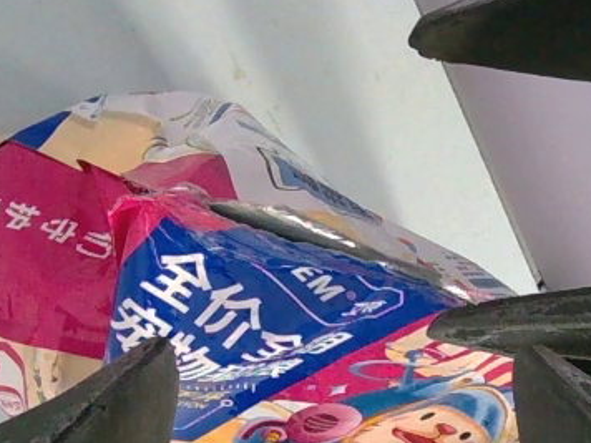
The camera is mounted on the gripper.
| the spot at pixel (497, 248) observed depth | 0.735 metres |
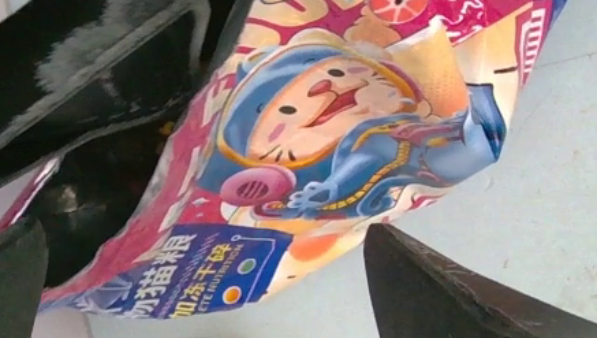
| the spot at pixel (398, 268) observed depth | 0.127 metres |
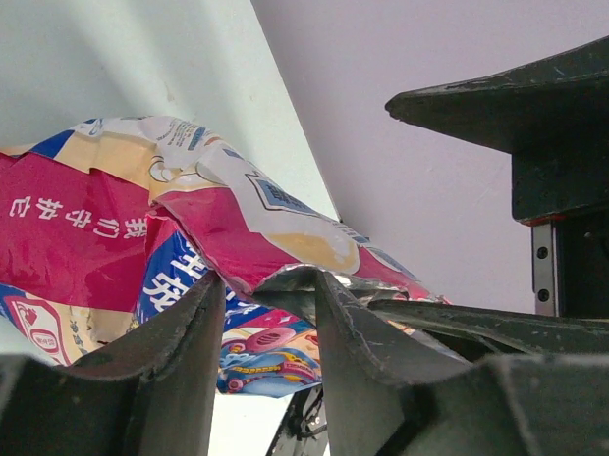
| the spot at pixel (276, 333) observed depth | 0.279 metres |
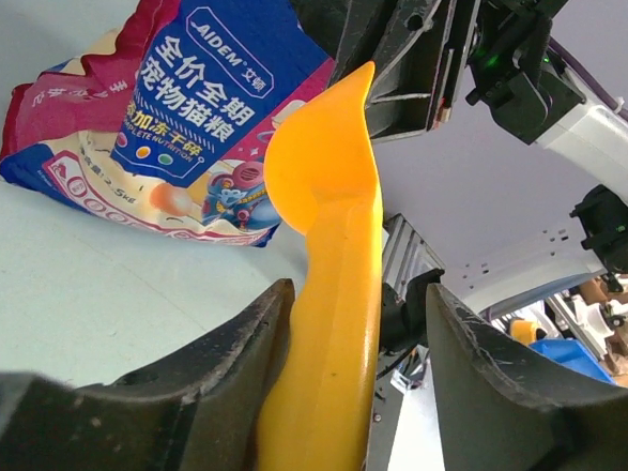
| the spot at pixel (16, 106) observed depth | 0.477 metres |
